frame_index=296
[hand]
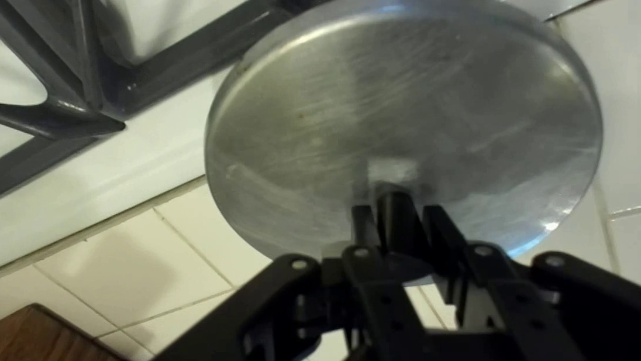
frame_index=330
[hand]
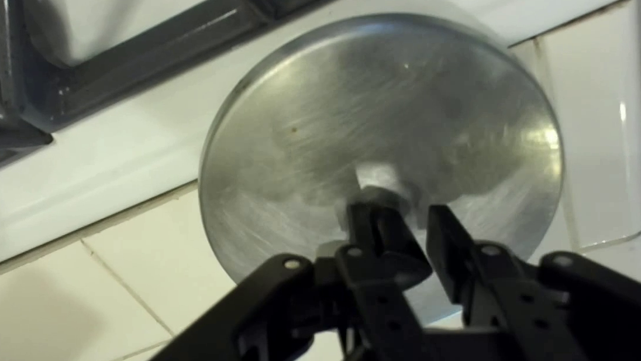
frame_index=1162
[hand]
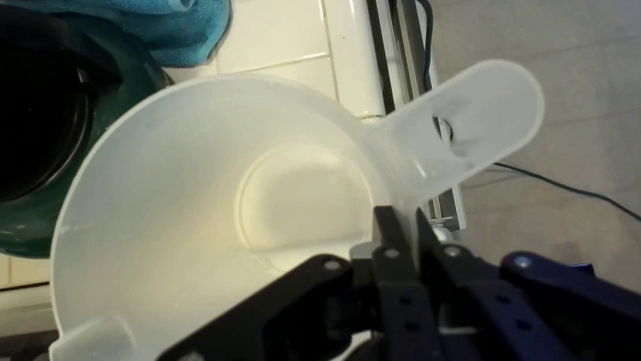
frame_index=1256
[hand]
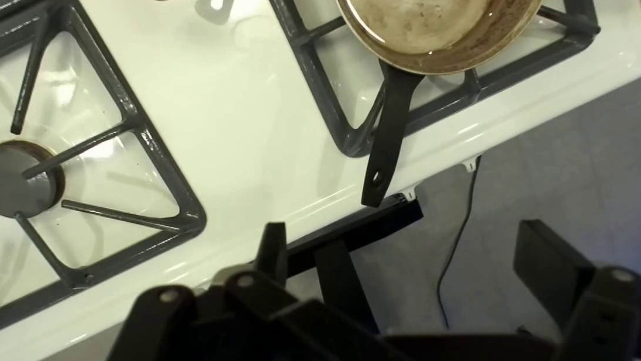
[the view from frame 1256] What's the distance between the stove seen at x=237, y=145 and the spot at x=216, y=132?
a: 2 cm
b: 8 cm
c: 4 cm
a

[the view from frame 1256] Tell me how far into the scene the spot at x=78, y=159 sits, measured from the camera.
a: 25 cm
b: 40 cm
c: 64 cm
b

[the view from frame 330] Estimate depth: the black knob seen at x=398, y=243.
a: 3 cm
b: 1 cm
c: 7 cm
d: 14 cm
d

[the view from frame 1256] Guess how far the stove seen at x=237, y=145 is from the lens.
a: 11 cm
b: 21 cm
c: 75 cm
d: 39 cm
d

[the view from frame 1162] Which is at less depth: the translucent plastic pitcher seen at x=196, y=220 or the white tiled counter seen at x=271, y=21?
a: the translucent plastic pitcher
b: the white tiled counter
a

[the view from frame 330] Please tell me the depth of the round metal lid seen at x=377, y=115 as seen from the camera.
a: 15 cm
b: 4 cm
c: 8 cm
a

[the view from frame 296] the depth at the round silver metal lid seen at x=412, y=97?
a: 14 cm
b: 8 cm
a

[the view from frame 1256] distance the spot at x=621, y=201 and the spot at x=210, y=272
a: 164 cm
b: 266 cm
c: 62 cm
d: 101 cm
a

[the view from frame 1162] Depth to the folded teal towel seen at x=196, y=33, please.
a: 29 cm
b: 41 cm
b

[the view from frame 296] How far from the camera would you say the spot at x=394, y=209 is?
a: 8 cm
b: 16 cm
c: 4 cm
b

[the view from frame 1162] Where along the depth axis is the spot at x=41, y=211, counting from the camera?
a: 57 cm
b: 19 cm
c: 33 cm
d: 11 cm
c

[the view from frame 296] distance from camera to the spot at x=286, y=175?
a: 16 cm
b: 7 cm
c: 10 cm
a

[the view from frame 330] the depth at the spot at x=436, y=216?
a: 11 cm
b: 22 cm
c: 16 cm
c

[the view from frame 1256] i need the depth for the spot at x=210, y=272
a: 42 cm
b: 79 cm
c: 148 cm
a

